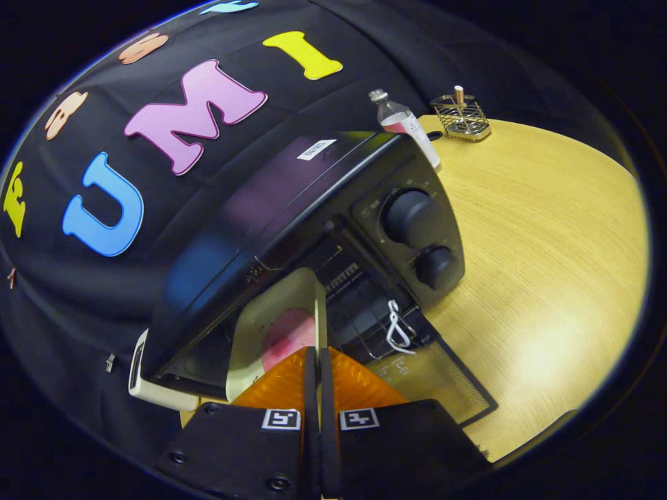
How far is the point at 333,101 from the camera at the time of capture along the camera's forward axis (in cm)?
56.1

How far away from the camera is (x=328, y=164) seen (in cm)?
13.2

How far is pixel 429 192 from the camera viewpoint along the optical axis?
0.133 metres

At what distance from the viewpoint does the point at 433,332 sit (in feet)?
0.656

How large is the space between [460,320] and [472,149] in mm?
369

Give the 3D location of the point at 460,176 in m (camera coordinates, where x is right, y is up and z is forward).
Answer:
(0.223, 0.148, 0.334)

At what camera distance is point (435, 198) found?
138 millimetres

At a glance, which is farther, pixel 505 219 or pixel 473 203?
pixel 473 203

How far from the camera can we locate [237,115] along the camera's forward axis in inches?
18.98

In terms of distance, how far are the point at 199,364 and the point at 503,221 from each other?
417mm

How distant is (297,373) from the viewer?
101 millimetres

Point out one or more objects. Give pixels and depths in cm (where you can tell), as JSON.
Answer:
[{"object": "cream plate", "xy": [256, 326]}, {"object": "black toaster oven", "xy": [296, 209], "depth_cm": 11.5}, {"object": "wooden table", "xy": [546, 264]}]

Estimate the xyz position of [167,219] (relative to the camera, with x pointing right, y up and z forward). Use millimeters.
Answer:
(-485, 112, 536)

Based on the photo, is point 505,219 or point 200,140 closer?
point 505,219

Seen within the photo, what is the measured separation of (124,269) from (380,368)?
0.813m

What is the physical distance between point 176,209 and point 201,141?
0.237m

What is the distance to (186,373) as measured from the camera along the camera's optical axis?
0.169 metres

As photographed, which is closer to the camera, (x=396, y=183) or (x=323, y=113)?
(x=396, y=183)
